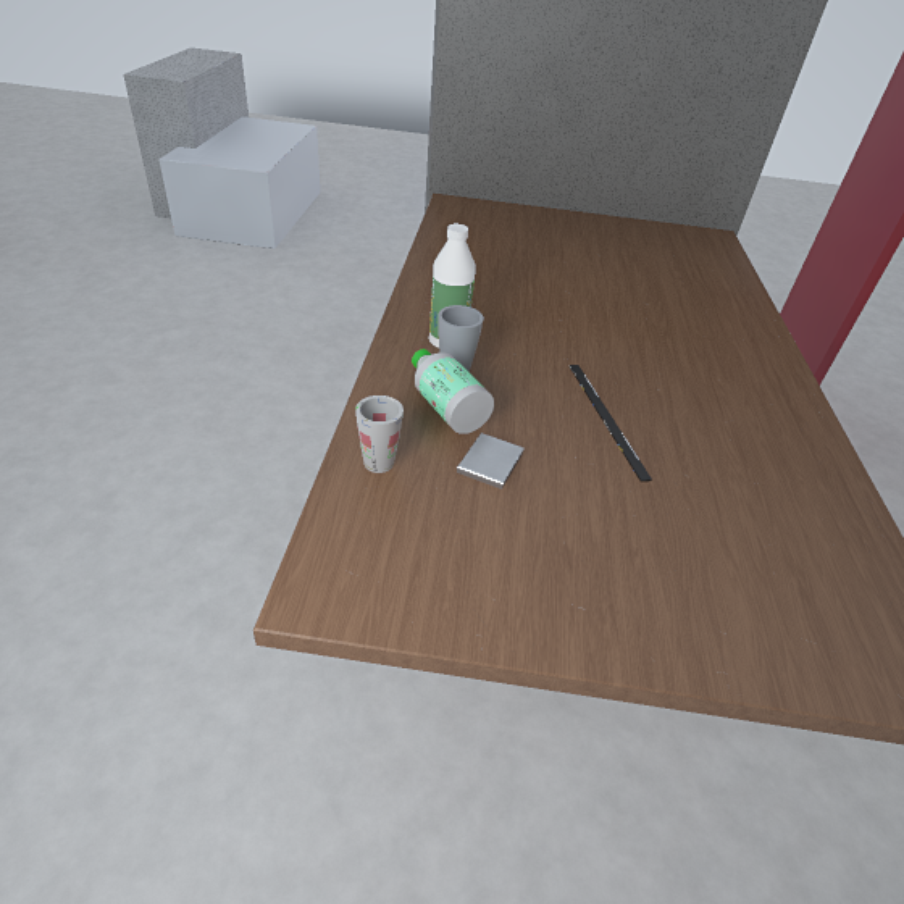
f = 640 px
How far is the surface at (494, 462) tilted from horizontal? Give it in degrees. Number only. 0
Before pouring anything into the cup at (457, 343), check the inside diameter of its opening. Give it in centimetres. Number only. 5.5
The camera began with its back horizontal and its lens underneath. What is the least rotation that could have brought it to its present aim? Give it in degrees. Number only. 49
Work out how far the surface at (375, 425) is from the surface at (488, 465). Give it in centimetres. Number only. 15.8
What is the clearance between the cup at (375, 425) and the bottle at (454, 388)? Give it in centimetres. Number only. 7.9
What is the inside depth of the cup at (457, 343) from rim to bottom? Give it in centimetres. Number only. 8.7
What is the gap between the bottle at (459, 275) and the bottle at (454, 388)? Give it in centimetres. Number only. 7.8
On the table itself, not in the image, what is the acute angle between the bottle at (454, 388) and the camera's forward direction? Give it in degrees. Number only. 35
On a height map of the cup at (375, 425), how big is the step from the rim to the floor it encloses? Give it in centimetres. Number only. 8.1
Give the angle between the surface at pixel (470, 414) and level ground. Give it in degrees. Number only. 90
